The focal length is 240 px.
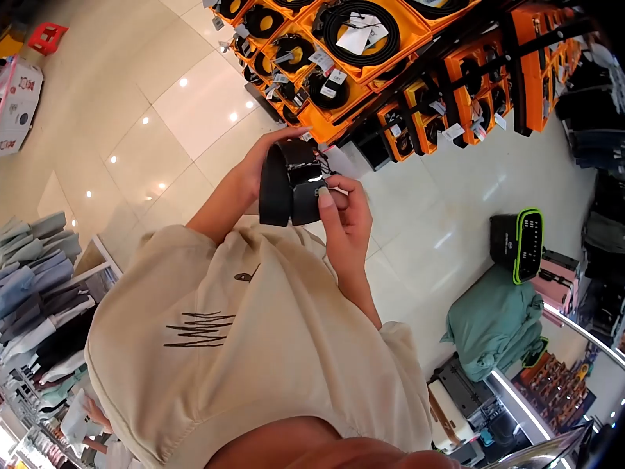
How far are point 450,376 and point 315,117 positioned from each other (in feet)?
7.417

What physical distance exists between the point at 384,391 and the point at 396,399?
0.025 m

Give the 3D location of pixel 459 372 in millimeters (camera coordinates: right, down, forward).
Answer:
(1332, 1185, 1578)

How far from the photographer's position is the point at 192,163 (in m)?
1.336

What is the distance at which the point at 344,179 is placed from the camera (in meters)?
0.269

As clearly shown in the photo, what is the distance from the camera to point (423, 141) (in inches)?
33.24

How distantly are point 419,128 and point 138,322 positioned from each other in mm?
991

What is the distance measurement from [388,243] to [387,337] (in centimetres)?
119.5

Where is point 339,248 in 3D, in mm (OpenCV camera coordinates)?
(31, 16, 283)

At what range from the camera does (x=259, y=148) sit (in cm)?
31.2

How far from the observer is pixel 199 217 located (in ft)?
1.108

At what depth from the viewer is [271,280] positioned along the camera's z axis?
286mm

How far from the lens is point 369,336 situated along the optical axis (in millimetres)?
304

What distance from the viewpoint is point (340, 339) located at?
274 millimetres

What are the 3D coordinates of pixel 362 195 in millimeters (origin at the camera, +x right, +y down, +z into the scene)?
(59, -45, 273)

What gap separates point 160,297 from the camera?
198 millimetres
